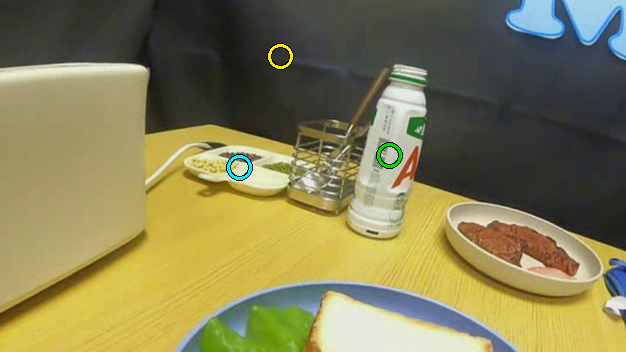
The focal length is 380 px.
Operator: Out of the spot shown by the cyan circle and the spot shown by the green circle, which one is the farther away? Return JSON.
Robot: {"value": "spot shown by the cyan circle"}
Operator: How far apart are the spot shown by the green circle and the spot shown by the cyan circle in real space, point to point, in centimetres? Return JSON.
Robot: {"value_cm": 20.5}
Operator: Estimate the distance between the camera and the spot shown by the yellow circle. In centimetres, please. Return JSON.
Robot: {"value_cm": 81.9}
